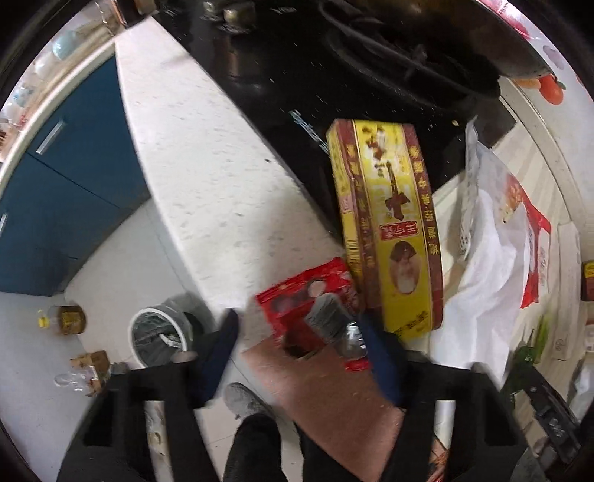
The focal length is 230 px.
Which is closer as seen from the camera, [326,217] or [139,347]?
[326,217]

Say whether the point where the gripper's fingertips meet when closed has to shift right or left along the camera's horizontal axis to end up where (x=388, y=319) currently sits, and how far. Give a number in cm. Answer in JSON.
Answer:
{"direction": "right", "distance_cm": 5.5}

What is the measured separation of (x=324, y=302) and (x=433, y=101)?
0.789ft

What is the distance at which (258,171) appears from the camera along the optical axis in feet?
0.552

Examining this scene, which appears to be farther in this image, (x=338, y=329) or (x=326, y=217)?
(x=326, y=217)

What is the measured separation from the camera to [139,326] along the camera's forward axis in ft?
2.072

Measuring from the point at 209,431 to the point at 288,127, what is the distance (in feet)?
4.004

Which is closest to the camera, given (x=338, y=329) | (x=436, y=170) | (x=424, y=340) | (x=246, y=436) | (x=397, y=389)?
(x=397, y=389)

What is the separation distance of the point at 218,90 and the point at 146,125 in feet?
0.282

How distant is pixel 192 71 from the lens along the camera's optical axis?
0.617ft

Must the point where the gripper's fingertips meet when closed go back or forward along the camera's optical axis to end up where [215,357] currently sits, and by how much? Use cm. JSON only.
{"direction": "back", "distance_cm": 5.1}

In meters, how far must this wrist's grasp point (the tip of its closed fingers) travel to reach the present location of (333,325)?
0.023

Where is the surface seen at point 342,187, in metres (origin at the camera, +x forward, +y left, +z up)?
(0.137, -0.027, 0.040)

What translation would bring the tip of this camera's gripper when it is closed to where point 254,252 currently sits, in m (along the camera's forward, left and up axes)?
(0.028, 0.031, 0.034)

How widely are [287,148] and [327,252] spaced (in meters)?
0.089

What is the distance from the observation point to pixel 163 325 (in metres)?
0.737

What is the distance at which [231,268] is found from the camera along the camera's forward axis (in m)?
0.156

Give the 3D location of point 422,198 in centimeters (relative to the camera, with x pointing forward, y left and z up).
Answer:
(13.3, -8.3, 3.5)

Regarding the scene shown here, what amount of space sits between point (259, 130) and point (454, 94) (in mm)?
215

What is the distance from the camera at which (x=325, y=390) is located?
0.139 m

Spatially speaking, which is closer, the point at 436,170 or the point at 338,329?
the point at 338,329

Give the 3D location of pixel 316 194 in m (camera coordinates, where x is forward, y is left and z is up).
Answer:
(0.164, -0.013, 0.042)

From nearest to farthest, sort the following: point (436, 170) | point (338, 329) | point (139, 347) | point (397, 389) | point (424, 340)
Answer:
point (397, 389) < point (338, 329) < point (424, 340) < point (436, 170) < point (139, 347)

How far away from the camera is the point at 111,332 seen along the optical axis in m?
0.824

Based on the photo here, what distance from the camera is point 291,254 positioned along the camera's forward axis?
159mm

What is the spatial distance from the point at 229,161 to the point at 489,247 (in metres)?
0.220

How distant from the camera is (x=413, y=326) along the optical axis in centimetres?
12.7
